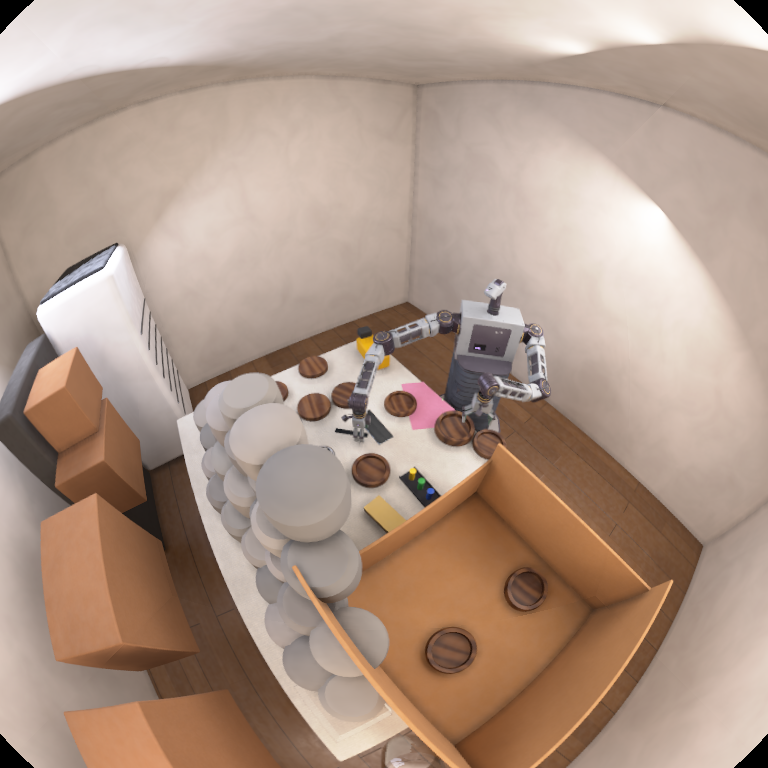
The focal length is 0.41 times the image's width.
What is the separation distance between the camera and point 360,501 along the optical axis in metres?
1.296

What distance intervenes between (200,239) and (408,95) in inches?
95.67

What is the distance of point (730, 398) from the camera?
1169mm

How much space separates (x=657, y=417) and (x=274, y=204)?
3.596 metres

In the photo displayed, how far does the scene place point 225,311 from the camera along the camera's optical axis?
2623 mm

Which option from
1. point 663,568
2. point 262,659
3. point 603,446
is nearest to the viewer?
point 262,659

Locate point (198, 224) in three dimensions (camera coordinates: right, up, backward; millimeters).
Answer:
(-1502, 1292, -1998)

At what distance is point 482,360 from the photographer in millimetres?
1682

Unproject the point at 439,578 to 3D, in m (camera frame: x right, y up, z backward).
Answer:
(0.214, -0.751, -1.036)

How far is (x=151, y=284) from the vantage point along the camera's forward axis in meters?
2.019

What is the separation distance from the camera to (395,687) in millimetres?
675

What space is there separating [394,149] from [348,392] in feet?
8.387

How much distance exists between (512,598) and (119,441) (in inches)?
75.22

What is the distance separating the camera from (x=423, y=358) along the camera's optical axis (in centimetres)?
316.3

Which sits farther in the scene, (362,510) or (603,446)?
(603,446)

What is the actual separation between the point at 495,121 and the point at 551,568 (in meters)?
3.033

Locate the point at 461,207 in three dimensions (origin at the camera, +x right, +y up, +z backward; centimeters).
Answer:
(73.9, 168.2, -259.7)

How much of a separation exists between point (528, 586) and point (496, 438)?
761 millimetres

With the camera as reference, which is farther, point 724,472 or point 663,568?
point 663,568

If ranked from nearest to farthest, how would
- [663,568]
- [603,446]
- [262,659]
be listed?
[262,659] → [663,568] → [603,446]

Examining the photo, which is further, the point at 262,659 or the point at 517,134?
the point at 517,134

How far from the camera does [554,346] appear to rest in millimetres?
2435

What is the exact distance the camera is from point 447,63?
1335 millimetres
